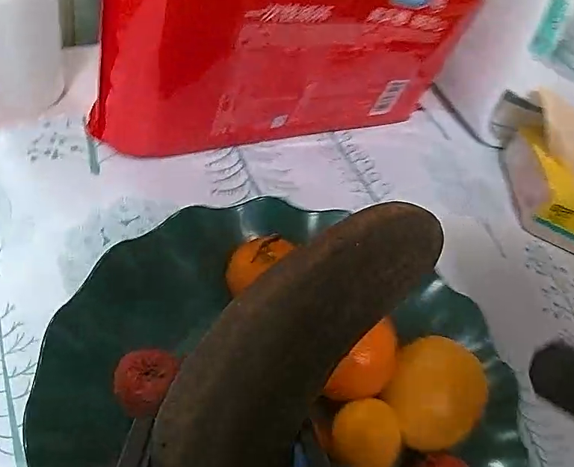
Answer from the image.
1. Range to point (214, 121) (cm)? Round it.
29 centimetres
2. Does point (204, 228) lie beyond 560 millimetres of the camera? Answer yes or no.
No
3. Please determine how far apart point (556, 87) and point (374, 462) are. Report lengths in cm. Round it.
35 centimetres
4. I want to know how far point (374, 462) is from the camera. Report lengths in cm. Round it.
17 centimetres
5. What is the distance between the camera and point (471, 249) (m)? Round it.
0.32 metres
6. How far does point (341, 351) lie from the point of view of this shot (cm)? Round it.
11 centimetres
